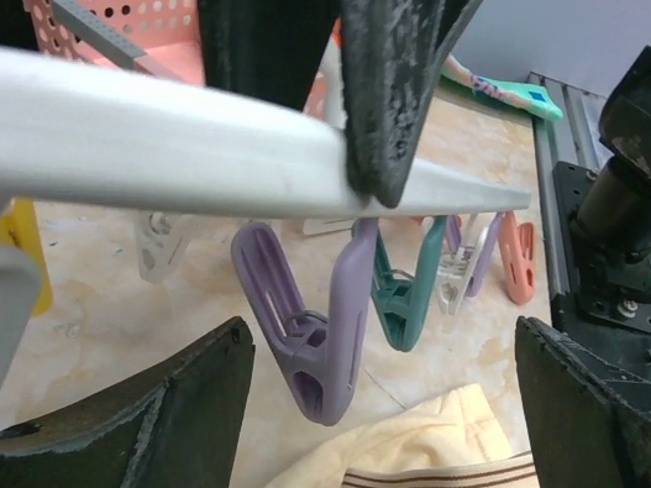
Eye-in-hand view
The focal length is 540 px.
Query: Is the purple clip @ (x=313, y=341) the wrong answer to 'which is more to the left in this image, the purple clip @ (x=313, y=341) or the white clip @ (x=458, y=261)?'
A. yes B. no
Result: B. no
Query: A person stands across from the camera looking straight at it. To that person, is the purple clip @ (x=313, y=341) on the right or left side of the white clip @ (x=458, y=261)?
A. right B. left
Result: A. right
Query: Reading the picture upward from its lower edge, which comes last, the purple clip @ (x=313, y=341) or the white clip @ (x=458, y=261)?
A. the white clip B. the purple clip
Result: A. the white clip
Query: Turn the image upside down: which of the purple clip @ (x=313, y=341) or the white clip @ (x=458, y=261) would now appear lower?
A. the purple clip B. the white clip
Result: B. the white clip
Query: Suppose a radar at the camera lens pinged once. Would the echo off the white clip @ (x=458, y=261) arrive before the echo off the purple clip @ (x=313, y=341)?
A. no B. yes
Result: A. no
